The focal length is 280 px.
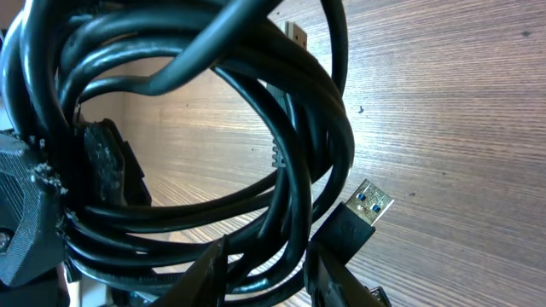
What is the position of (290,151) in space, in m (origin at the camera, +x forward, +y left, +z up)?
(0.079, -0.006, 0.000)

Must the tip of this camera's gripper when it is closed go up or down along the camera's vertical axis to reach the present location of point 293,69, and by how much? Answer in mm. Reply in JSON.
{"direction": "up", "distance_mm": 56}

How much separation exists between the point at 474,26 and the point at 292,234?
10.77 inches

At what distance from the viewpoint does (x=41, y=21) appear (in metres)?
0.064

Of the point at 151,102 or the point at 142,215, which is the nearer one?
the point at 142,215

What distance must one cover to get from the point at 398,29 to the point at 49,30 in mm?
311

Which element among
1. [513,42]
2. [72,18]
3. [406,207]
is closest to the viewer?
[72,18]

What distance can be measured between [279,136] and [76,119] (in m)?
0.068

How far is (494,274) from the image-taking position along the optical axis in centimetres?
23.5

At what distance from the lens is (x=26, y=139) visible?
8.1cm

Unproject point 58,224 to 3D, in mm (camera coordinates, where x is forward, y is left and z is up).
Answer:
(94, 73, -25)

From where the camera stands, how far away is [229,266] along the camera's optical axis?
0.334ft

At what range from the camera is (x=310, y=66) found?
0.071 meters

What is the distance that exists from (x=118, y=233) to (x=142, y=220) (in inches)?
0.45

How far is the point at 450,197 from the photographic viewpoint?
257mm

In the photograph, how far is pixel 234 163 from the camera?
18.70 inches

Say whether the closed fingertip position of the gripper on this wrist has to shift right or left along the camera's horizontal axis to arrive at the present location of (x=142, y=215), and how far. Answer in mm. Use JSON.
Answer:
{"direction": "left", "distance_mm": 48}

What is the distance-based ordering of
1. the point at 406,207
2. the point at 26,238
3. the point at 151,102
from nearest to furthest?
the point at 26,238, the point at 406,207, the point at 151,102

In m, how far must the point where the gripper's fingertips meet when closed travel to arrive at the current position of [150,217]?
0.047

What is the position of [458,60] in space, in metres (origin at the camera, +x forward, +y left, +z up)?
(0.254, -0.174, 0.086)

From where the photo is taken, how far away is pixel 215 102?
515mm

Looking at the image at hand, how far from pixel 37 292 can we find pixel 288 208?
222 millimetres

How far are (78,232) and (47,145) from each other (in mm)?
38

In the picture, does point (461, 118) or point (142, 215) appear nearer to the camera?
point (142, 215)

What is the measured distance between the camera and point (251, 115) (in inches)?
17.59

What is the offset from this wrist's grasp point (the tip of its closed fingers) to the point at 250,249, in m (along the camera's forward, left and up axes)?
(0.003, 0.007, 0.001)

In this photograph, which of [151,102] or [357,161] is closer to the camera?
[357,161]
